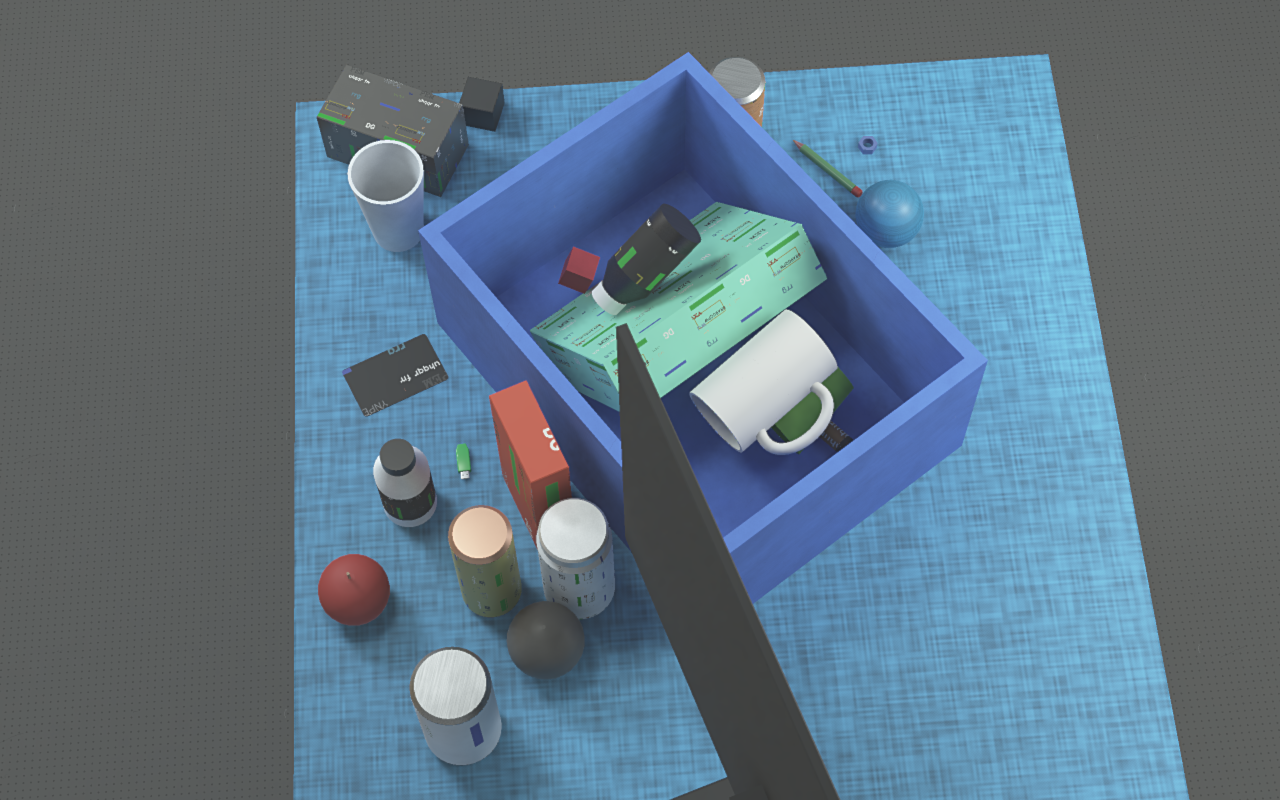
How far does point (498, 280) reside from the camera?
1942 millimetres

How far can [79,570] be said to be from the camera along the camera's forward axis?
2.625 m

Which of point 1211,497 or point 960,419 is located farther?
point 1211,497

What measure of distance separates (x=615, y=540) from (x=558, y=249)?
298 millimetres

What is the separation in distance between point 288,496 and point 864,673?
1.084m

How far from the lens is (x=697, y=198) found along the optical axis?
2.011m

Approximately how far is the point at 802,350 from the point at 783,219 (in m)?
0.168

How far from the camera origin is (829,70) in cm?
207.8

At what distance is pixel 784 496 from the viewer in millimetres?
1691

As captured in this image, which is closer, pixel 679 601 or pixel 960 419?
pixel 679 601

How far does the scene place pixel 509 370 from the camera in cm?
183.0

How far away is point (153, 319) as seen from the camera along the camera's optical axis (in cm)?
278.2

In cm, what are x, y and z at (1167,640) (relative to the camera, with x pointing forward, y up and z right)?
(256.9, -29.6, 65.0)

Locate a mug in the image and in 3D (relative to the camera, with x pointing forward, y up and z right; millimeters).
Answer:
(768, 385), at (1772, 12, 109)

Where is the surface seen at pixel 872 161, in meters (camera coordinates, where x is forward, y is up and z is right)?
(2.030, 0.232, 0.227)

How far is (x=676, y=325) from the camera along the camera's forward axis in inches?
70.44

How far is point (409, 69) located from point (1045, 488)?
139.3 cm

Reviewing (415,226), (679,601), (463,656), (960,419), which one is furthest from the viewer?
(415,226)

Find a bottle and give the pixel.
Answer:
[646,259]
